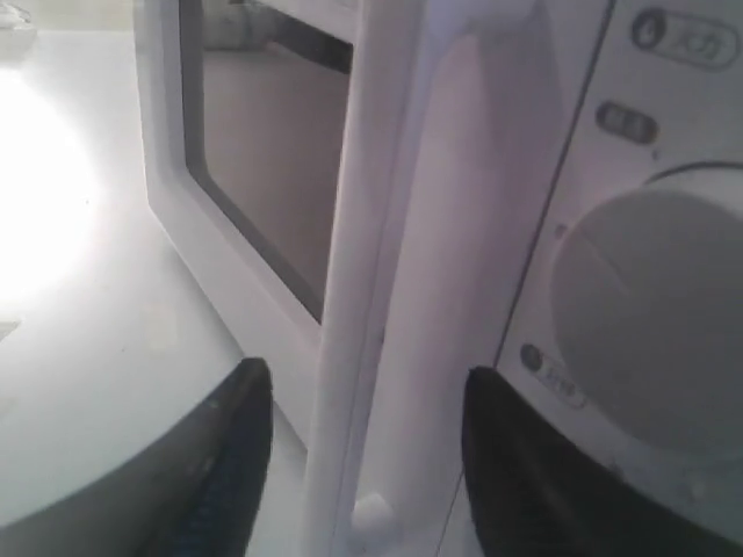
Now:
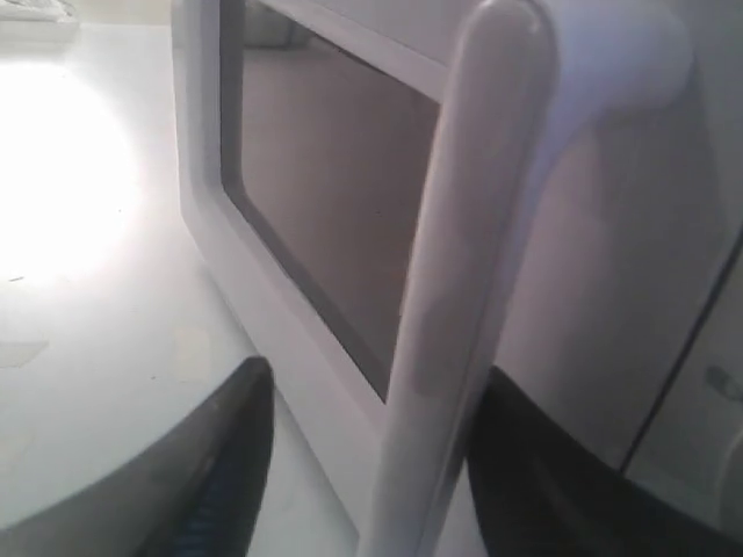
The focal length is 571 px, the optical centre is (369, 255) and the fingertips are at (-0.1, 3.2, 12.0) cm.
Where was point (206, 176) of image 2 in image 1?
[171, 161]
